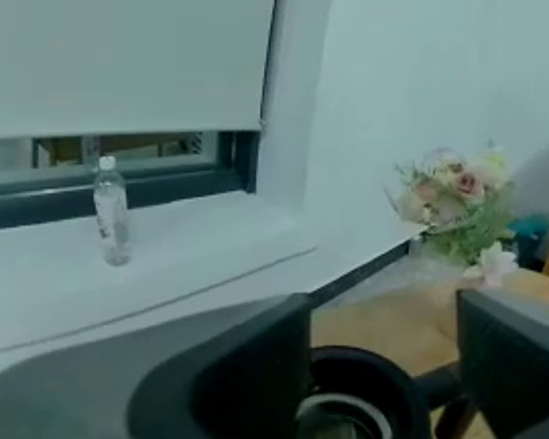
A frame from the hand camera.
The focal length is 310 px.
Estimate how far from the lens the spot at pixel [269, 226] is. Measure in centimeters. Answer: 91.3 centimeters
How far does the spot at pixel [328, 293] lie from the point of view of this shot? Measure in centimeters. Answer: 114.3 centimeters
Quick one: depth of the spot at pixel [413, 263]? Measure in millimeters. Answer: 1350 millimeters
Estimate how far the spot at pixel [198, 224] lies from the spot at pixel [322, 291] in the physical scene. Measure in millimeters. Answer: 489 millimeters
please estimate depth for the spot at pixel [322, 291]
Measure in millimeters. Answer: 1112 millimeters
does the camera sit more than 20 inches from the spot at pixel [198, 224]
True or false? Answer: true
